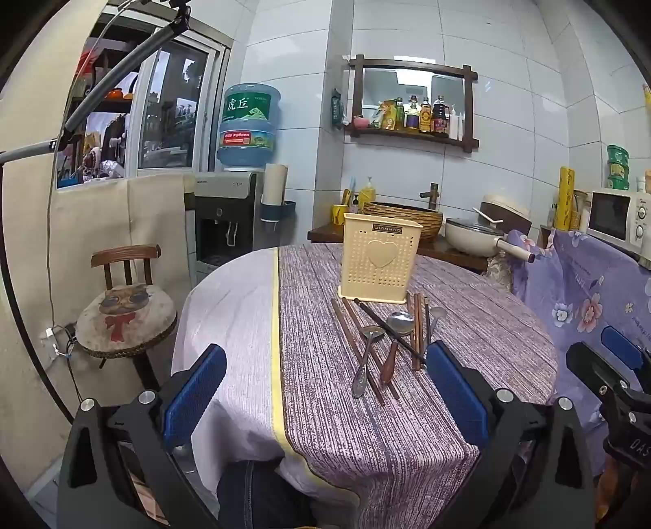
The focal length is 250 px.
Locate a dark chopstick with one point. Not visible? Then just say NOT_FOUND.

(x=387, y=328)

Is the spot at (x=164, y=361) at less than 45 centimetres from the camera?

No.

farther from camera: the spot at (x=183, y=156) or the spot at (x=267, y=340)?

The spot at (x=183, y=156).

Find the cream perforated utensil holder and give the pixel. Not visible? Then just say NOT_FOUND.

(x=379, y=261)

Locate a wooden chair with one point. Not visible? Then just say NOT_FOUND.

(x=126, y=301)

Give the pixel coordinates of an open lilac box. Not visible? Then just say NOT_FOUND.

NOT_FOUND

